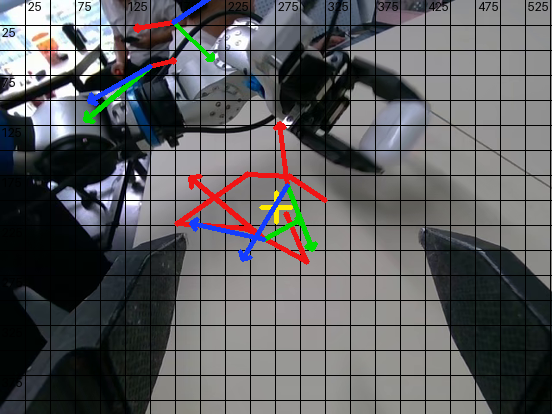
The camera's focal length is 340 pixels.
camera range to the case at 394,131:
23.2 centimeters
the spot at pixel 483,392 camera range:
7.3 centimeters
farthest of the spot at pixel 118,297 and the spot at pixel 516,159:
the spot at pixel 516,159
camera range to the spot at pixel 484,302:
7.2 centimeters
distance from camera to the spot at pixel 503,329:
6.5 centimeters
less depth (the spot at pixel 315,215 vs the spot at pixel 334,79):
the spot at pixel 334,79
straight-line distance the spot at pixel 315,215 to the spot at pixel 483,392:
26.6 centimeters
